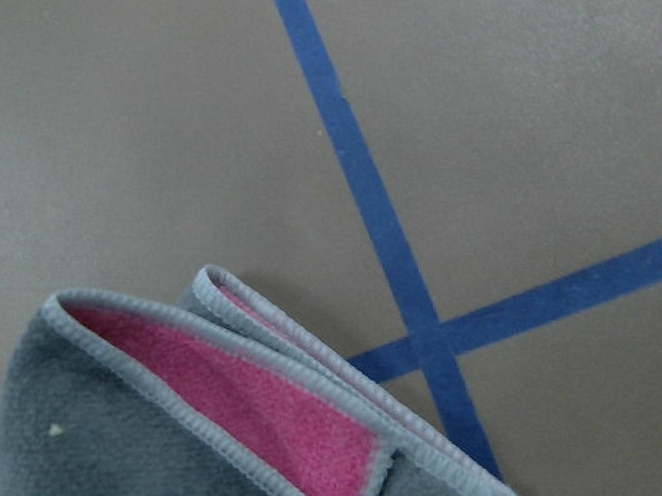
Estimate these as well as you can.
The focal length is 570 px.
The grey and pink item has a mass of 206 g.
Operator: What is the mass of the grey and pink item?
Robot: 206 g
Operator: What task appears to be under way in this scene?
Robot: The task appears to involve handling or folding a grey and pink cloth.
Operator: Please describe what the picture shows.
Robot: A folded grey and pink cloth with light stitched edges lies on a grey surface marked with two crossing strips of blue tape.
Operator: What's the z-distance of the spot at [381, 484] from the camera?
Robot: 15.2 cm.
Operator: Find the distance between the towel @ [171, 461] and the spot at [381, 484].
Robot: 5.8 cm.
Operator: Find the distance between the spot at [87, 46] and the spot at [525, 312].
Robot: 19.2 cm.
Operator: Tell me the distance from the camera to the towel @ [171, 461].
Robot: 15.6 cm.
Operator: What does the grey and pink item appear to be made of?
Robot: Soft, plush fabric
